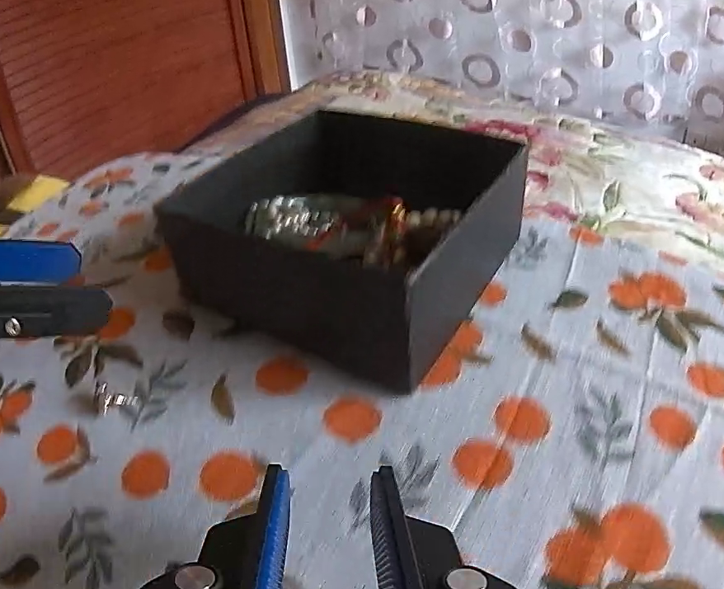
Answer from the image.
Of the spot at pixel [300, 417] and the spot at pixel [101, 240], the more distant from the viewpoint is the spot at pixel [101, 240].
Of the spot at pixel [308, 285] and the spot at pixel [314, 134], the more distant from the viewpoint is the spot at pixel [314, 134].
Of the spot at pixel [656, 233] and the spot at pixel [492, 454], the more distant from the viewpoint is the spot at pixel [656, 233].
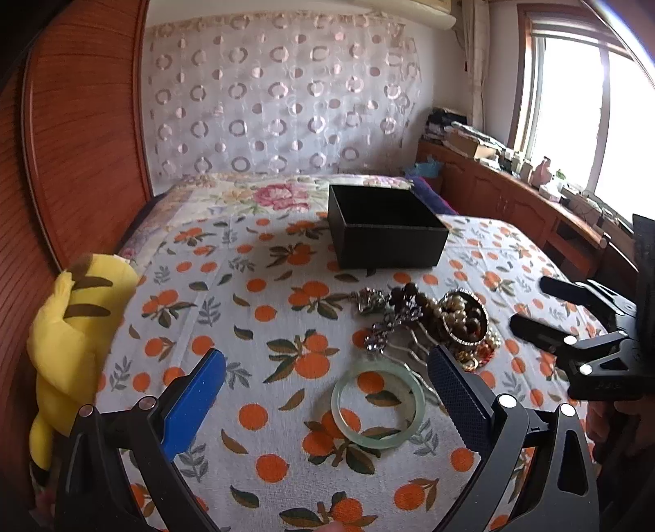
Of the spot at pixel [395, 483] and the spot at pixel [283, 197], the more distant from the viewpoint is the spot at pixel [283, 197].
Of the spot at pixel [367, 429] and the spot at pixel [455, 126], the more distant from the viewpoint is the spot at pixel [455, 126].
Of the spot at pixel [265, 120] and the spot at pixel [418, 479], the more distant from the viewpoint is the spot at pixel [265, 120].
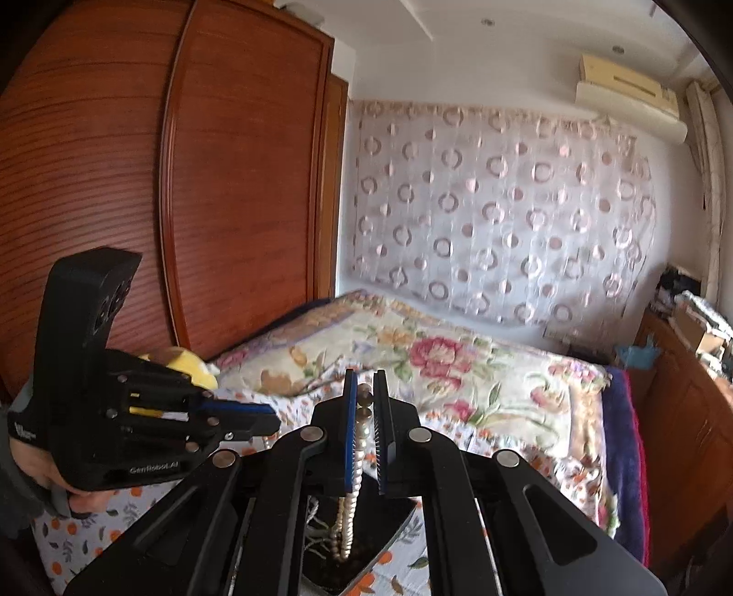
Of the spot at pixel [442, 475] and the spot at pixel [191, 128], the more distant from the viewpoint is the spot at pixel [191, 128].
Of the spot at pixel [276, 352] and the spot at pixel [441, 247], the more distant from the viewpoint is the spot at pixel [441, 247].
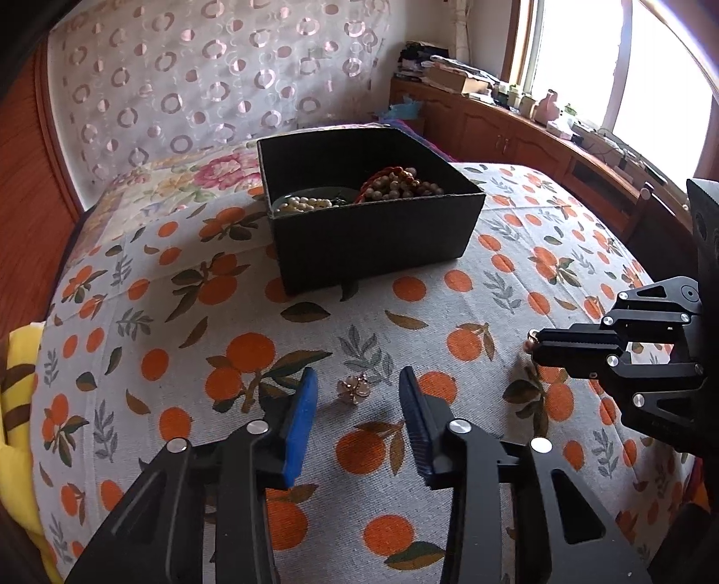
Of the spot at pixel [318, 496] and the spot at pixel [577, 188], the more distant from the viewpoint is the spot at pixel [577, 188].
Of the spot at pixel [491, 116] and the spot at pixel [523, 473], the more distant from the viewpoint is the spot at pixel [491, 116].
